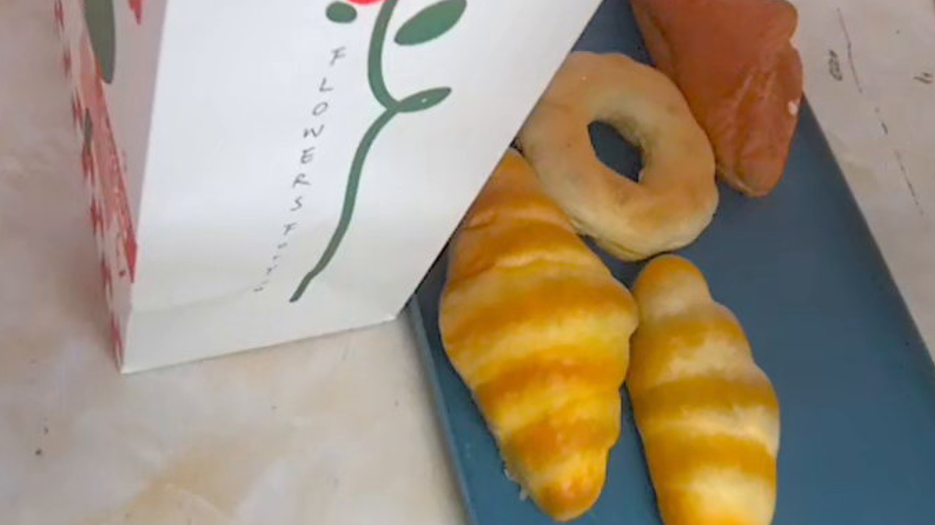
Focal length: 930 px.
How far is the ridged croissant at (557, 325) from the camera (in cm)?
36.1
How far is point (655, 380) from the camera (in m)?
0.390
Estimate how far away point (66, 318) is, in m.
0.340
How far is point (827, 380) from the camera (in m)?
0.454
